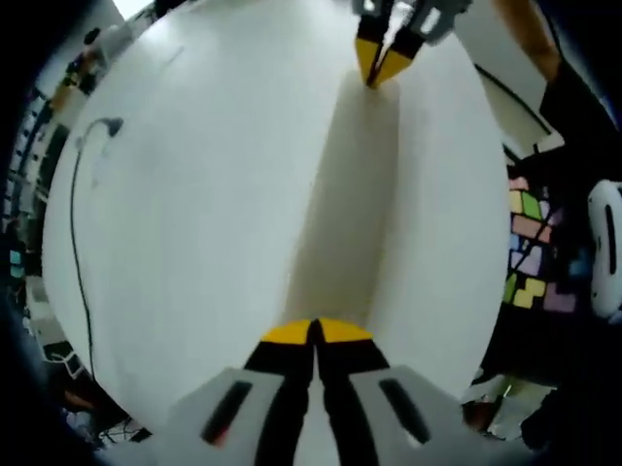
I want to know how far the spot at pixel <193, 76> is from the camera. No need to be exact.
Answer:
19 cm.
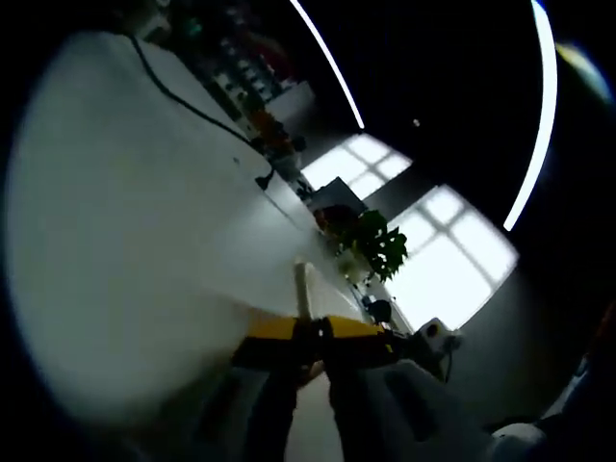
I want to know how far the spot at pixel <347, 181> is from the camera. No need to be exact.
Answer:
363 cm.
